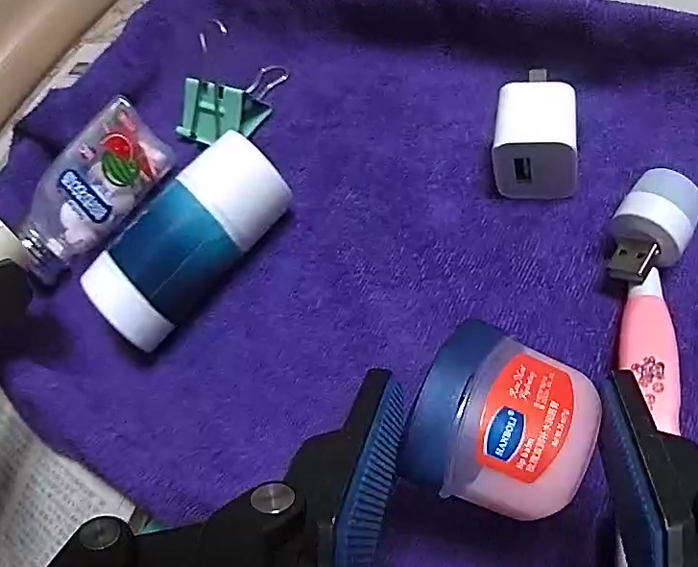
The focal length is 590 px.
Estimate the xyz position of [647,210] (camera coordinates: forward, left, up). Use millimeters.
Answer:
(143, -79, 19)

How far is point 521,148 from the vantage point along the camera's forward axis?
6.52 inches

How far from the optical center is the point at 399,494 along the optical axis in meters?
0.150

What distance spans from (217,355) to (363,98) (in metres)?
0.117

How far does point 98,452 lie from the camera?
5.91 inches

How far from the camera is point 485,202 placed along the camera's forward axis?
0.188 m

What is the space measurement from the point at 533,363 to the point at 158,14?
0.912 ft

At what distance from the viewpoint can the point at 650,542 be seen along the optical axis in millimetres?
65

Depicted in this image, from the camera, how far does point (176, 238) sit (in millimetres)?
185

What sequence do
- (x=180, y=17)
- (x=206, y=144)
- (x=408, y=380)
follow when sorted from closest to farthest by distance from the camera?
(x=408, y=380)
(x=206, y=144)
(x=180, y=17)

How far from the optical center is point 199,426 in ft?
0.597

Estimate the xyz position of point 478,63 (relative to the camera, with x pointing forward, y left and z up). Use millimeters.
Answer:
(220, -49, 87)

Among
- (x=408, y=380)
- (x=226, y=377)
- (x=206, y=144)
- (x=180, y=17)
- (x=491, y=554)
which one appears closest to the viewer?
(x=491, y=554)

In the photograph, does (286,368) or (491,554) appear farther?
(286,368)

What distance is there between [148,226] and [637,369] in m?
0.152

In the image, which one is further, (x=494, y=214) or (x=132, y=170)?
(x=132, y=170)

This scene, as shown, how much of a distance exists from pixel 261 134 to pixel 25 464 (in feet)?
0.551

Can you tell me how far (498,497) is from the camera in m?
0.101

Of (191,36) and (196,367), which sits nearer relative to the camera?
(196,367)

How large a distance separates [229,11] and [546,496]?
0.271m

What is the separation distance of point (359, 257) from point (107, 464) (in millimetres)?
102

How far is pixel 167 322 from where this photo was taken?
0.628ft

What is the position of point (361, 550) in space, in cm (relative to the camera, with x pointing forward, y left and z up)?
(8.0, 0.0, -3.8)
